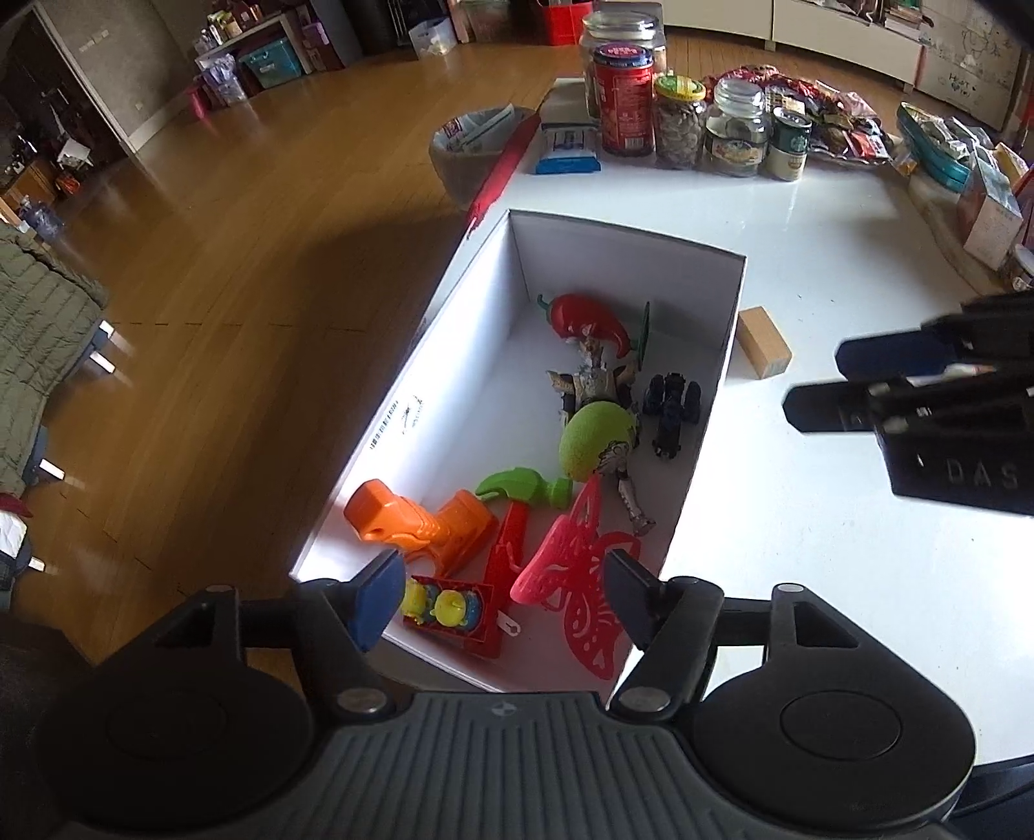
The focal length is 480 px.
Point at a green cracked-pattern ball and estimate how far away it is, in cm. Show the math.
Location: (601, 424)
Opposite edges: (559, 464), (624, 409)
Apparent span = sqrt((624 - 559)**2 + (464 - 409)**2) = 85 px
Real span ~ 6.1 cm
Depth = focal length * real span / apparent span = 480 * 6.1 / 85 = 34.4 cm
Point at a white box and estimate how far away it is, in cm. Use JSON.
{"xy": [472, 406], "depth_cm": 42.8}
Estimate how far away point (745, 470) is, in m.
0.359
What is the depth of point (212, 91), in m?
2.100
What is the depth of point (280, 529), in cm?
75.8
